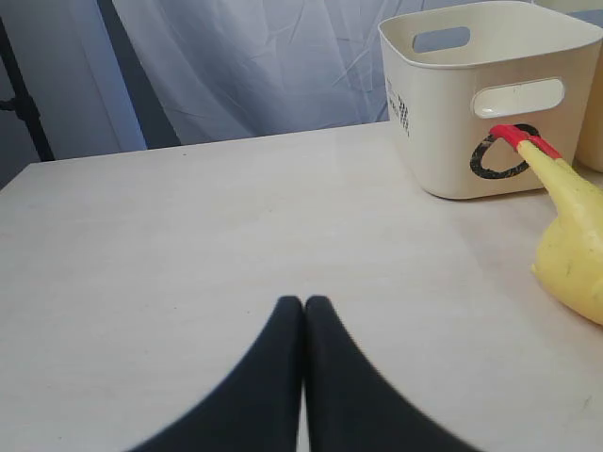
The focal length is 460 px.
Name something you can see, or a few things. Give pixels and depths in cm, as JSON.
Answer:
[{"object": "chicken leg", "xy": [565, 217], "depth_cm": 30.3}]

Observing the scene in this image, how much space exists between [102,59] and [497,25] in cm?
76.3

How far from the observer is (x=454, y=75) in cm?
39.3

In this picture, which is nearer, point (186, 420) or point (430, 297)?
point (186, 420)

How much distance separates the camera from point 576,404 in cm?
28.0

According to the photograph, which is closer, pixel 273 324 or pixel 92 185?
pixel 273 324

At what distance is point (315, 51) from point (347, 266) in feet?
1.595

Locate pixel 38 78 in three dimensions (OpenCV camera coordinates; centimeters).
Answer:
(-57.1, -27.5, 102.0)

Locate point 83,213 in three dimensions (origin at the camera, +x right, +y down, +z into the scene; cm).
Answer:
(-25.9, 1.0, 55.8)

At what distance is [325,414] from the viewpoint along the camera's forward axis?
0.068 metres

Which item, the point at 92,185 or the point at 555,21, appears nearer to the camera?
the point at 555,21

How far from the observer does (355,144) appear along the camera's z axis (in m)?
0.625

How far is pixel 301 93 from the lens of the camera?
0.839 meters

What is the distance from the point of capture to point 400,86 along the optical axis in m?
0.458

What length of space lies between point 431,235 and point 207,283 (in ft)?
0.695

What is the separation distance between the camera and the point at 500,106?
23.28 inches

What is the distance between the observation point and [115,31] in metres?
0.891

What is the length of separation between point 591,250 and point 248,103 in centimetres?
71.2
